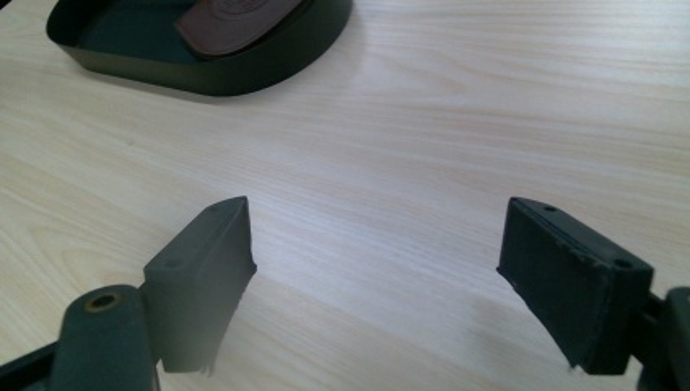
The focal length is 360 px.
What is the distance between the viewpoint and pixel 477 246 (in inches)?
5.89

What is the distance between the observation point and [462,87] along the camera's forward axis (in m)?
0.194

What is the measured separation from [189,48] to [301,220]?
0.159 meters

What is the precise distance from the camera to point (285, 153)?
20.2cm

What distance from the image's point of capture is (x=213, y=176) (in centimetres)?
20.8

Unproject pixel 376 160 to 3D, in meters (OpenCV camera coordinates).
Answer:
(0.017, -0.018, 0.184)

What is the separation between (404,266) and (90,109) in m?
0.280

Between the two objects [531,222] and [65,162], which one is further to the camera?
[65,162]

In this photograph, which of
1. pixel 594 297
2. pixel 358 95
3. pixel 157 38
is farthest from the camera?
pixel 157 38

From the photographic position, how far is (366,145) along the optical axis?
191mm

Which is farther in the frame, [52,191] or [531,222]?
[52,191]

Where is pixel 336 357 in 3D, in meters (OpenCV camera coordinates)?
(-0.003, 0.066, 0.143)

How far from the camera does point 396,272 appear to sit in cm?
15.3

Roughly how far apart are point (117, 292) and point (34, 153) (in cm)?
28.9

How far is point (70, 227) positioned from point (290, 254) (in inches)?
6.05

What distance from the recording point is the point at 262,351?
0.151m

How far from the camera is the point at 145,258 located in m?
0.192
